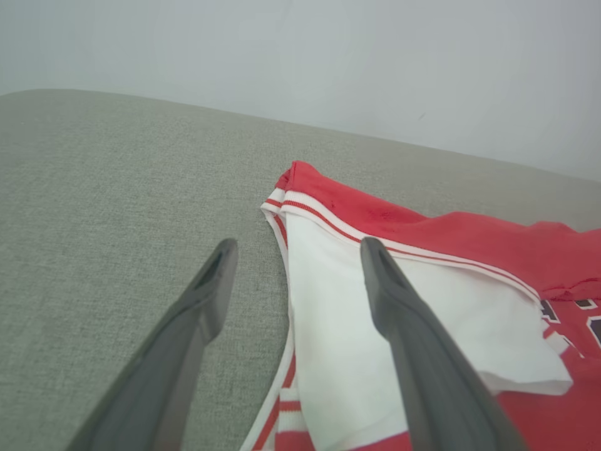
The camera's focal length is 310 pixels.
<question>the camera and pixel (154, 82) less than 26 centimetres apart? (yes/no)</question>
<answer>No.</answer>
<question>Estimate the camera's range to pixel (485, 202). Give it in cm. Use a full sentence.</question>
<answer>The depth of pixel (485, 202) is 30.1 centimetres.</answer>
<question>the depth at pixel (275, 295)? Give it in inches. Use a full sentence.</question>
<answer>From where the picture was taken, pixel (275, 295) is about 6.7 inches away.</answer>
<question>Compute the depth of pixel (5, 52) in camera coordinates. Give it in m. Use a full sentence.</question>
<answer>Pixel (5, 52) sits 0.454 metres from the camera.</answer>
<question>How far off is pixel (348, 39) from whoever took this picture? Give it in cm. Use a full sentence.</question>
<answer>Relative to the camera, pixel (348, 39) sits at a depth of 48.8 centimetres.</answer>
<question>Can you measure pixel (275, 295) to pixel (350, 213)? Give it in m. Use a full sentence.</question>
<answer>The estimated distance from pixel (350, 213) to pixel (275, 295) is 0.076 metres.</answer>
